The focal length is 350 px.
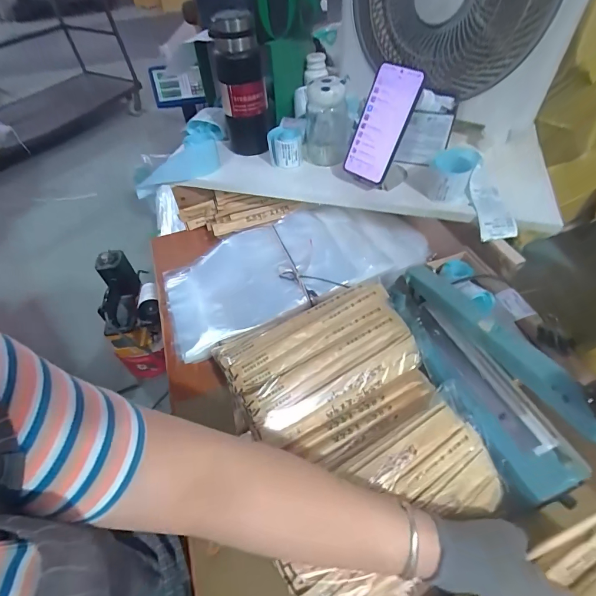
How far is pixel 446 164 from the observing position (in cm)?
53.1

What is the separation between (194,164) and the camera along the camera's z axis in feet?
2.288

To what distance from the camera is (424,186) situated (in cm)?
56.4

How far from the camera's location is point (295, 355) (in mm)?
437

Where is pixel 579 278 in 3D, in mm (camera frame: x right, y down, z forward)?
(1011, -69, 1249)

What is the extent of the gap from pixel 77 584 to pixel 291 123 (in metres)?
0.700

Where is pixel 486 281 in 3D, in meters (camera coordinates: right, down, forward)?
(0.272, -0.023, 0.504)

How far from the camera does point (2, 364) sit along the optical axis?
18.3 cm

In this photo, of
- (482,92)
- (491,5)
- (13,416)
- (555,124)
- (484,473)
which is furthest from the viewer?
(555,124)

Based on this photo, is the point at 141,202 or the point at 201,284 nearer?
the point at 201,284

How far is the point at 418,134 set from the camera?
581 millimetres

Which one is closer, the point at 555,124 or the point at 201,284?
the point at 201,284

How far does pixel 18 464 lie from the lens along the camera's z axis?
0.583 ft

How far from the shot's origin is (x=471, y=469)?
0.364 metres

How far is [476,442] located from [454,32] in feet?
2.012

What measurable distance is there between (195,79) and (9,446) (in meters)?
1.484

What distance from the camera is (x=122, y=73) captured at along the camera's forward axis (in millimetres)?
2238

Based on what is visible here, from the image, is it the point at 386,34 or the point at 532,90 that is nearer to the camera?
the point at 532,90

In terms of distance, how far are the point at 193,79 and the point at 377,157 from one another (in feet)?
3.671

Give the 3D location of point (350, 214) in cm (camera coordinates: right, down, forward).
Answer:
(9.3, -14.9, 62.0)

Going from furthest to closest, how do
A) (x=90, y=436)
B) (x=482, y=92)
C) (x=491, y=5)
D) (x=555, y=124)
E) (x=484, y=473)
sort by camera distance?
(x=555, y=124), (x=482, y=92), (x=491, y=5), (x=484, y=473), (x=90, y=436)

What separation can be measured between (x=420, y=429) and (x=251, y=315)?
28.6 centimetres

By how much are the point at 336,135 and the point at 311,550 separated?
0.620 meters
